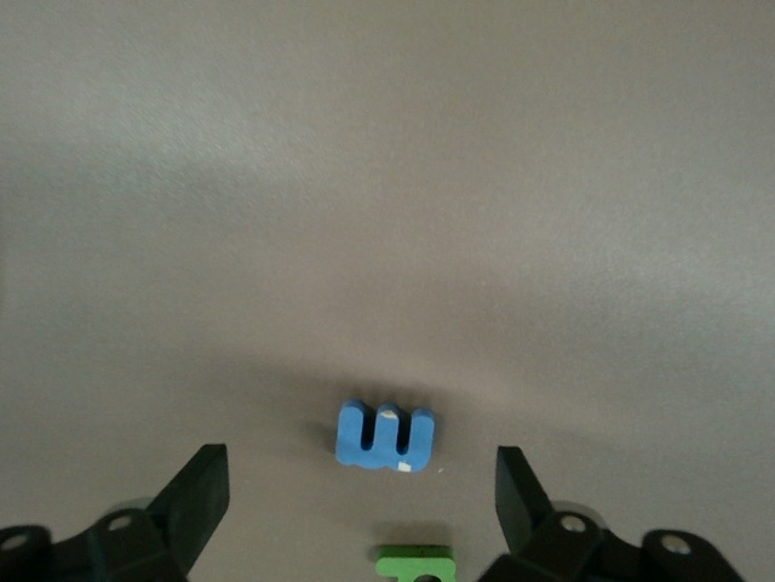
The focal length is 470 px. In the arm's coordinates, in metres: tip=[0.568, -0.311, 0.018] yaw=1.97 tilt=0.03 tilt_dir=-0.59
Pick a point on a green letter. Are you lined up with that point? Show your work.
Green letter: at (414, 563)
Where the gripper would land: (365, 454)
Gap right in the picture ≈ 0.018 m
Gap up in the picture ≈ -0.047 m
Picture right, in the arm's axes = (cos(yaw), sin(yaw)) = (cos(1.97), sin(1.97)) = (-0.389, 0.921)
Picture up, in the arm's axes = (-sin(yaw), cos(yaw)) = (-0.921, -0.389)
Move = gap right · picture right + gap up · picture up = 0.018 · (-0.389, 0.921) + (-0.047) · (-0.921, -0.389) = (0.036, 0.035) m
Target = tip + move = (0.568, -0.311) + (0.036, 0.035) = (0.604, -0.276) m
Distance to move = √(0.036² + 0.035²) = 0.050 m
Lined up (within 0.02 m)? 0.050 ≥ 0.02, so no
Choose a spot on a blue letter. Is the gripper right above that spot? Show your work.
Blue letter: at (384, 437)
Where the gripper would land: (365, 454)
Gap right in the picture ≈ 0.007 m
Gap up in the picture ≈ 0.007 m
Picture right, in the arm's axes = (cos(yaw), sin(yaw)) = (cos(1.97), sin(1.97)) = (-0.389, 0.921)
Picture up, in the arm's axes = (-sin(yaw), cos(yaw)) = (-0.921, -0.389)
Move = gap right · picture right + gap up · picture up = 0.007 · (-0.389, 0.921) + 0.007 · (-0.921, -0.389) = (-0.009, 0.004) m
Target = tip + move = (0.568, -0.311) + (-0.009, 0.004) = (0.559, -0.307) m
Distance to move = √((-0.009)² + 0.004²) = 0.010 m
Lined up (within 0.02 m)? 0.010 < 0.02, so yes
